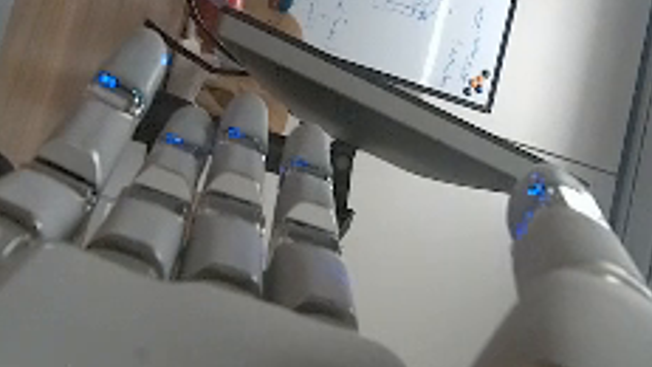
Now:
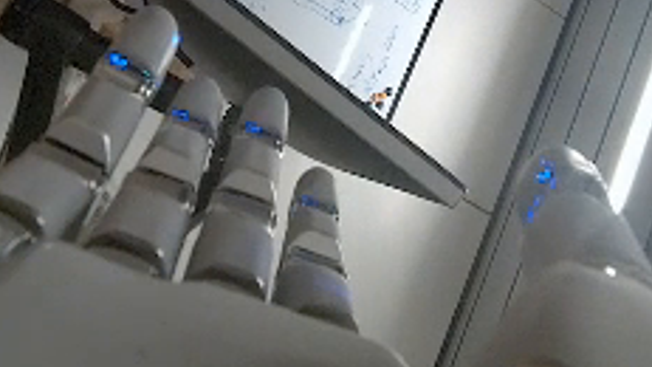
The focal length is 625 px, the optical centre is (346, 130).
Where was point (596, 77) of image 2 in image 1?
out of view
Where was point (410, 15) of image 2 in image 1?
out of view
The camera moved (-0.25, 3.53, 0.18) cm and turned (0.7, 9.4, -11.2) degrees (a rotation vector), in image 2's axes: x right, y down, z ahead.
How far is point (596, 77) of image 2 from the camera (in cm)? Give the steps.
Same point in image 1: out of view, so can't triangulate
Estimated depth ≈ 238.3 cm
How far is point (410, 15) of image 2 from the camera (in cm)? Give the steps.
Same point in image 1: out of view, so can't triangulate
Estimated depth ≈ 224.2 cm
